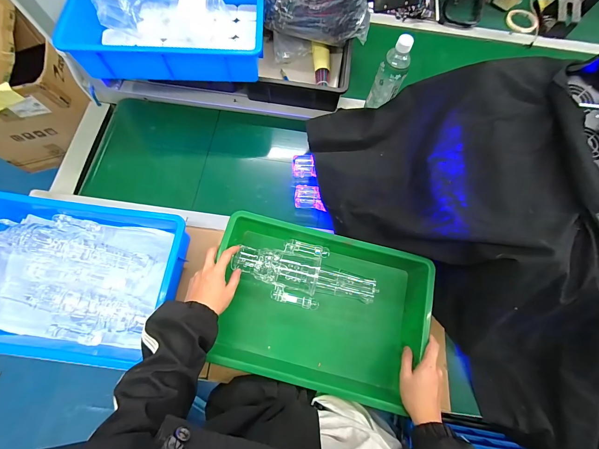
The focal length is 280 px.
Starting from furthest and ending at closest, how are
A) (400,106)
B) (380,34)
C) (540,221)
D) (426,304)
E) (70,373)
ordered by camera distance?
(70,373) > (380,34) > (400,106) > (426,304) > (540,221)

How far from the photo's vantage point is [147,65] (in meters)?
0.60

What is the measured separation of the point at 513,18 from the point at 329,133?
0.79m

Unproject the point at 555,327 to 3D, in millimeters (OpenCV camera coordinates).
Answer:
(462, 185, 496)

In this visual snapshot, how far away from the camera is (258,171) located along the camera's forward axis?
2.248ft

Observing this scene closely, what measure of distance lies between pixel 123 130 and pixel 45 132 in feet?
1.56

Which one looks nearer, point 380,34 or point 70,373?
point 380,34

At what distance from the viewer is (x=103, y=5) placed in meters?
0.59

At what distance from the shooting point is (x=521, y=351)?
21.11 inches

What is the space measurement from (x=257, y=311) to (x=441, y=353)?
1.303 ft

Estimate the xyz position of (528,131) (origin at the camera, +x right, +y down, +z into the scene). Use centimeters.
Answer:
(41.3, -16.9, 49.1)

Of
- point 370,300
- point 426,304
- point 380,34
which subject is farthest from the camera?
point 380,34

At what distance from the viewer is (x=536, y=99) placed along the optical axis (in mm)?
511

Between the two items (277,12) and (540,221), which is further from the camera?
(277,12)

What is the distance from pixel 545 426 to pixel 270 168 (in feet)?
2.60

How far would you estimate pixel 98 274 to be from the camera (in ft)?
1.82

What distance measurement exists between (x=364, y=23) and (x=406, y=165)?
40.4 cm

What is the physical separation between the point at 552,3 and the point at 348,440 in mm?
1287

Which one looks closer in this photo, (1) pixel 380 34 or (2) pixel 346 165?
(2) pixel 346 165

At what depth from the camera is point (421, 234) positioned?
1.623ft

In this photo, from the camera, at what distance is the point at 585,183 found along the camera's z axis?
0.44 meters

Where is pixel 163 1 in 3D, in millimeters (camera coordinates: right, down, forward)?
(-293, -481, 590)

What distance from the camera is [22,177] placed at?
5.881 ft
